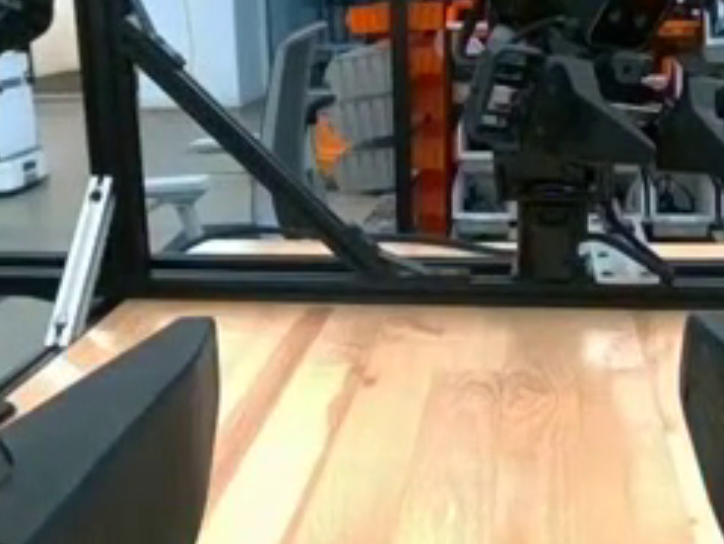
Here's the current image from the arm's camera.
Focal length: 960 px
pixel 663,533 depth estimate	46.3 centimetres
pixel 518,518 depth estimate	47.9 centimetres
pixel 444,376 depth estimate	64.5 centimetres
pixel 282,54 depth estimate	229.9 centimetres
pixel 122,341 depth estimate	72.6 centimetres
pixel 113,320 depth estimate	77.7 centimetres
